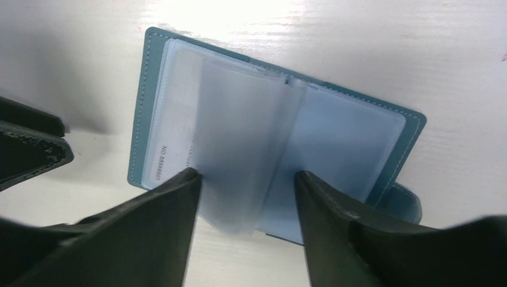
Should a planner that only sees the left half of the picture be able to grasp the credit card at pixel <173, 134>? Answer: Yes.
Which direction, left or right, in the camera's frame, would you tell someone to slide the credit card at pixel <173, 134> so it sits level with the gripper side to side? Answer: Right.
